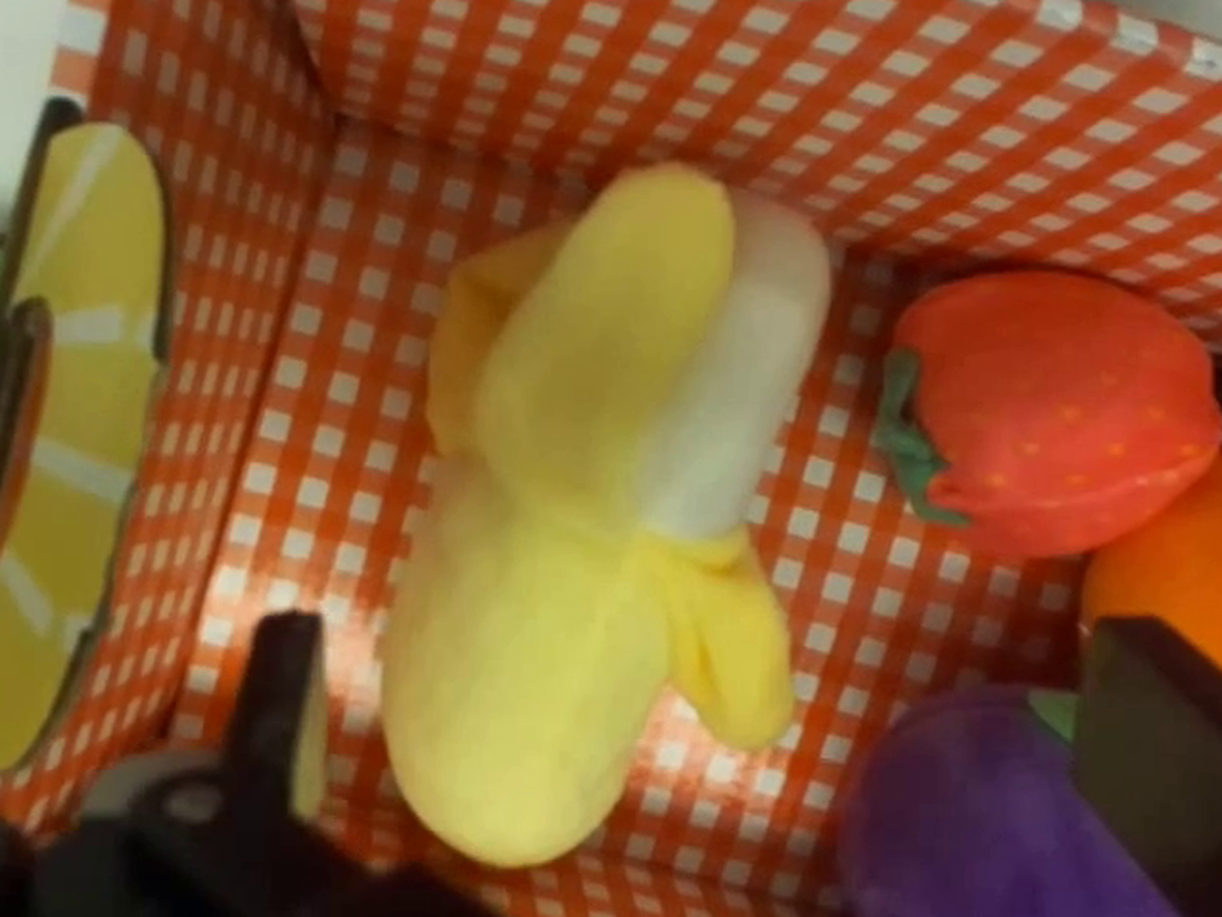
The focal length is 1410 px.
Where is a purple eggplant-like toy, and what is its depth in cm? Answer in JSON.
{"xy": [996, 864], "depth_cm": 23.4}
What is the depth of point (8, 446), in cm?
17.2
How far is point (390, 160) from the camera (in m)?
0.27
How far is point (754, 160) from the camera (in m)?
0.24
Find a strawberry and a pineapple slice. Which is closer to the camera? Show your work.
Strawberry: at (1052, 413), depth ≈ 23.1 cm
Pineapple slice: at (62, 442), depth ≈ 16.2 cm
Compare the depths: 16.2 < 23.1
Answer: pineapple slice
